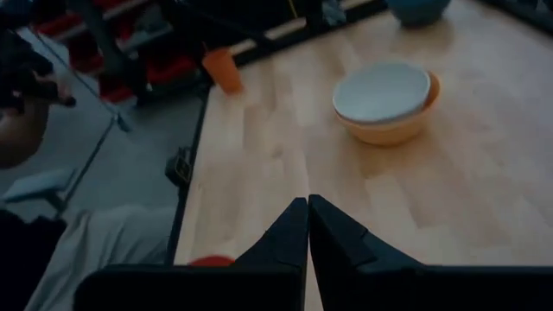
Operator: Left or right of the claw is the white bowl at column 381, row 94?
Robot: Right.
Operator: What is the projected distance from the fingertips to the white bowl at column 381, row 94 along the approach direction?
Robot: 15.3 inches.
